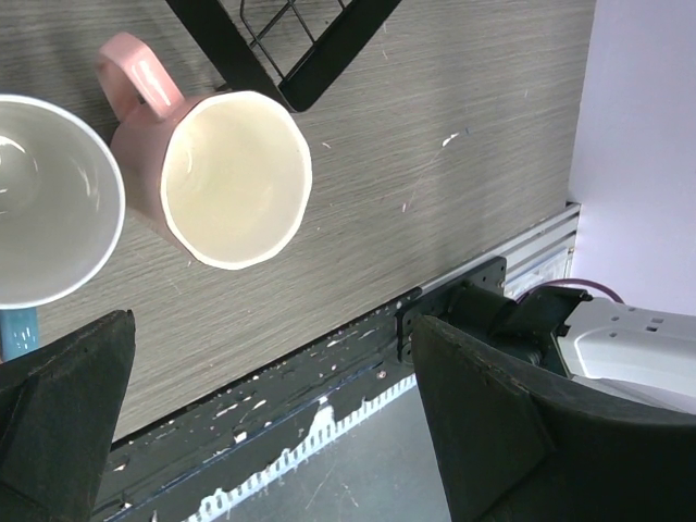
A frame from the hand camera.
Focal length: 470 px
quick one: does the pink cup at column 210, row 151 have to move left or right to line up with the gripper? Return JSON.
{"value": "right"}
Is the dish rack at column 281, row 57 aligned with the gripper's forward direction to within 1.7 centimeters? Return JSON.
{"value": false}
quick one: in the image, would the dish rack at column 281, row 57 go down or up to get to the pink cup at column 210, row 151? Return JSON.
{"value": "down"}
